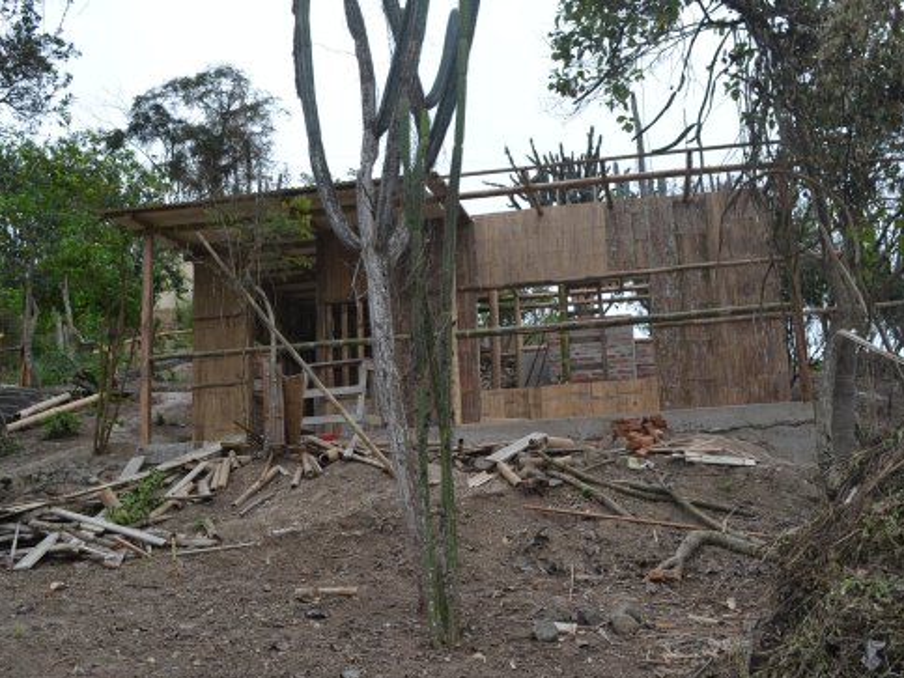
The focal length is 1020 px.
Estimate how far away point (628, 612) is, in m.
7.080
